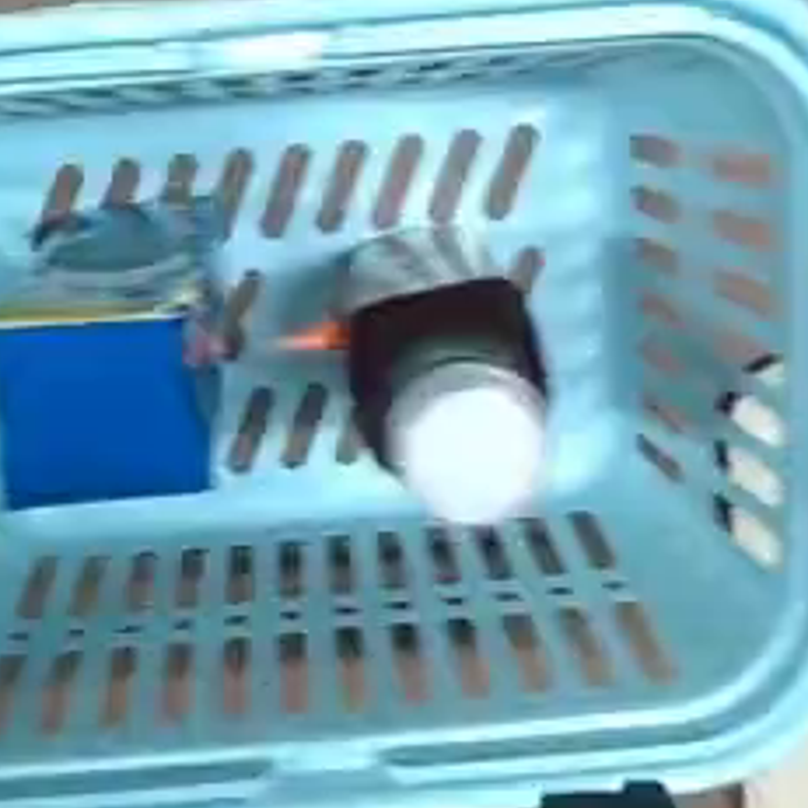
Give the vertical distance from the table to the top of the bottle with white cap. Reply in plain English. It reaches 20.6 centimeters.
